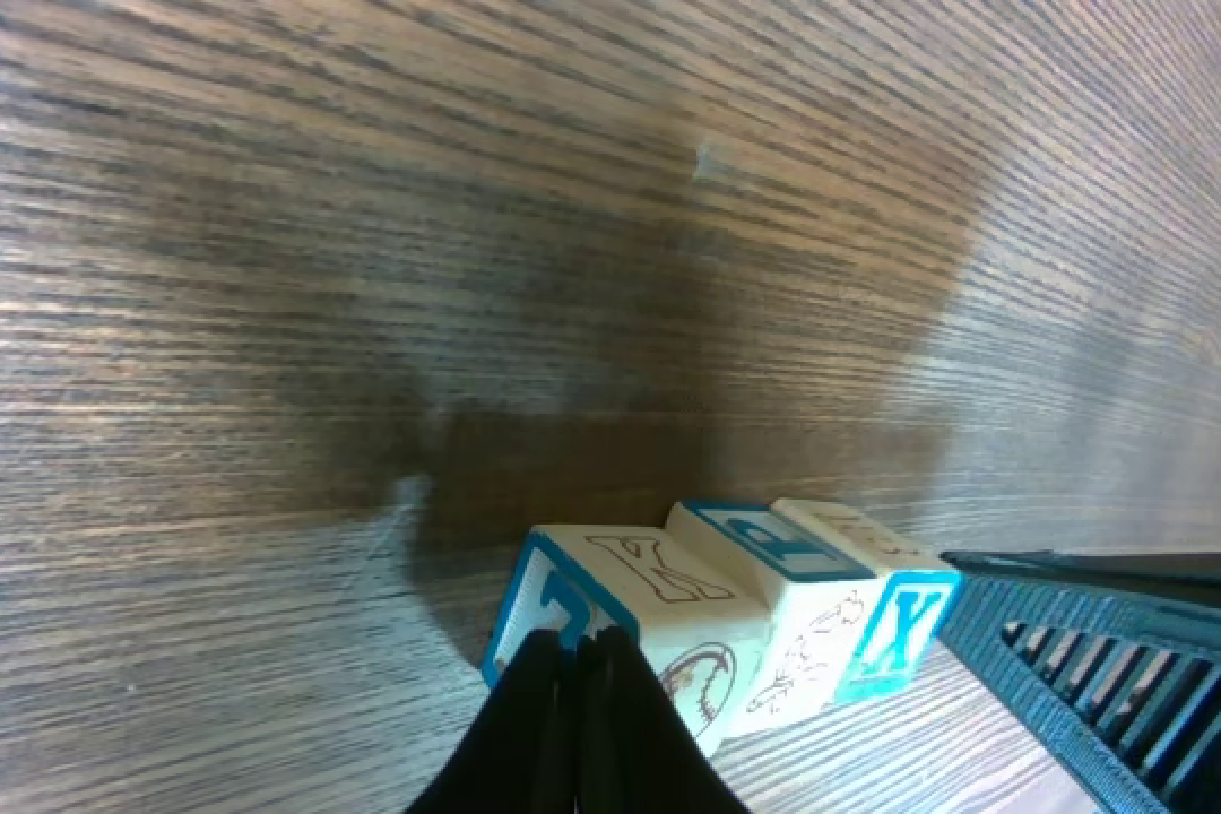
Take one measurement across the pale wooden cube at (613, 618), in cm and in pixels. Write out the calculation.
True size ~ 4.1 cm
Edges: (512, 586), (757, 665)
Apparent size = sqrt((757 - 512)**2 + (665 - 586)**2) = 257 px
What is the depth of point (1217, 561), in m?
0.152
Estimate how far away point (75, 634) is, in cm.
8.4
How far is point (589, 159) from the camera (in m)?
0.100
